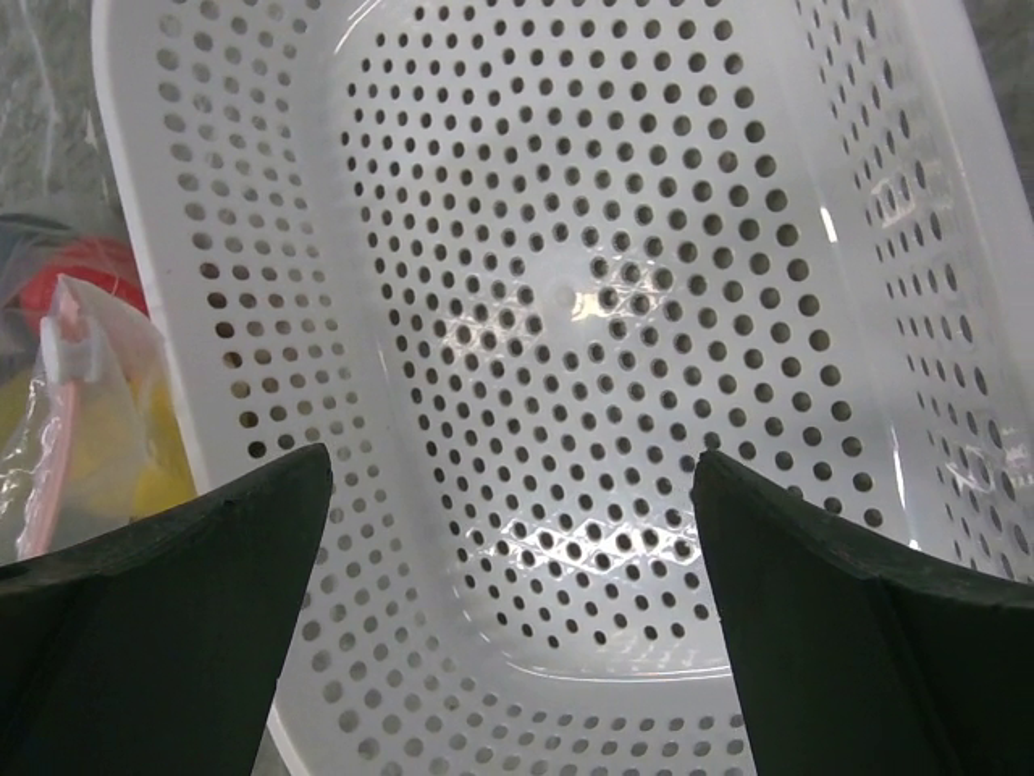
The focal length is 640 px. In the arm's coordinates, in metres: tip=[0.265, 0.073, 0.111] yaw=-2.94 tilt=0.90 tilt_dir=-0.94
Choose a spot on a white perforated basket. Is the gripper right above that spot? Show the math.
White perforated basket: pixel (522, 254)
Going straight down, the gripper lands at: (640, 414)
Error right in the picture ≈ -0.048 m
Error up in the picture ≈ 0.061 m
Picture right, in the arm's axes = (cos(yaw), sin(yaw)) = (cos(-2.94), sin(-2.94)) = (-0.980, -0.200)
Picture up, in the arm's axes = (-sin(yaw), cos(yaw)) = (0.200, -0.980)
Move = error right × picture right + error up × picture up = -0.048 × (-0.980, -0.200) + 0.061 × (0.200, -0.980) = (0.059, -0.050) m
Target = tip + move = (0.265, 0.073) + (0.059, -0.050) = (0.324, 0.023) m
Length of the move = √(0.059² + (-0.050)²) = 0.077 m
Lined up (within 0.02 m)? 0.077 ≥ 0.02, so no
